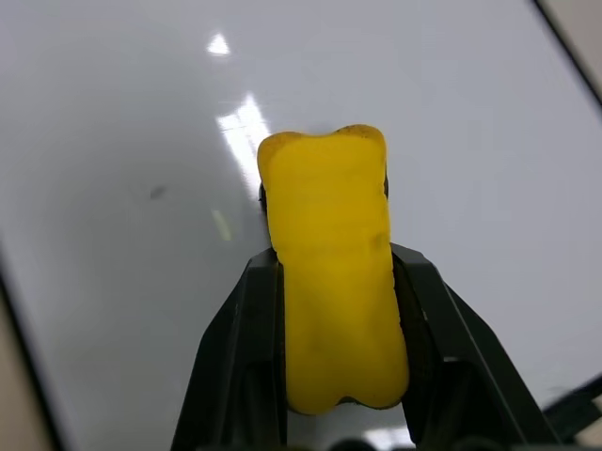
The segment joining the eraser near column 331, row 283 and the spot at column 14, row 357 has a length of 8 cm.
The distance from the spot at column 286, row 225 to the spot at column 400, row 336 is 3 cm.
The z-distance from the camera to the eraser near column 331, row 283 is 8 cm.
The scene depth at the spot at column 356, row 389 is 8 cm.
